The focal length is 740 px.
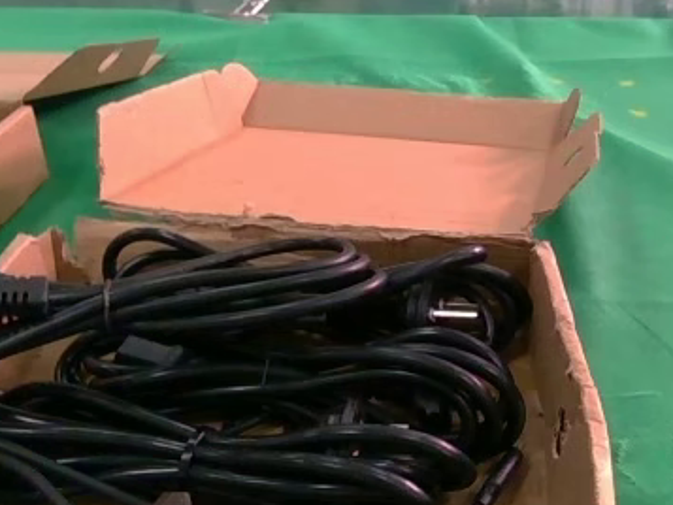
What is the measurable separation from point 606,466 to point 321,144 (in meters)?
0.337

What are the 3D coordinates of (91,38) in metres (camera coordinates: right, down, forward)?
(-0.232, -0.205, 0.725)

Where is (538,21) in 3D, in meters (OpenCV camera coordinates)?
(0.190, -0.219, 0.672)

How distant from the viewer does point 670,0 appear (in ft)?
8.717

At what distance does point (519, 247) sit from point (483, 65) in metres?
0.317

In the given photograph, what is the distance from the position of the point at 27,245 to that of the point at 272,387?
140 mm

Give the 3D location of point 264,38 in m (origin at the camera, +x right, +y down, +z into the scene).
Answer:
(-0.065, -0.198, 0.685)

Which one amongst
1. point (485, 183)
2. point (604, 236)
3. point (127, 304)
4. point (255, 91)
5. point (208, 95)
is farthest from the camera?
point (255, 91)

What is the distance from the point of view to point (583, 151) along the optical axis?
0.355m

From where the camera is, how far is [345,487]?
262 mm

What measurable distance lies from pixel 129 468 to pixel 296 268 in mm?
97

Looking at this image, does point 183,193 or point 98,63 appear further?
point 98,63

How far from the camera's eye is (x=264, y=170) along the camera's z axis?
467 mm

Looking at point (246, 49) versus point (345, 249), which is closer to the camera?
point (345, 249)

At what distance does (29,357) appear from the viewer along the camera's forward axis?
35.4 centimetres

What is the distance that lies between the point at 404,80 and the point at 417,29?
11.5 cm

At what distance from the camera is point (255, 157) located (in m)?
0.487

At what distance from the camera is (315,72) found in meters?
0.611

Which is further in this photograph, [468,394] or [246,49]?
[246,49]

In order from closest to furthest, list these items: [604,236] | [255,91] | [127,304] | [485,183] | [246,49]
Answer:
[127,304] < [604,236] < [485,183] < [255,91] < [246,49]

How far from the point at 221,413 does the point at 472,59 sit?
40.9 cm

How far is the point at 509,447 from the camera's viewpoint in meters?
0.280

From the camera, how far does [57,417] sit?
0.293 meters
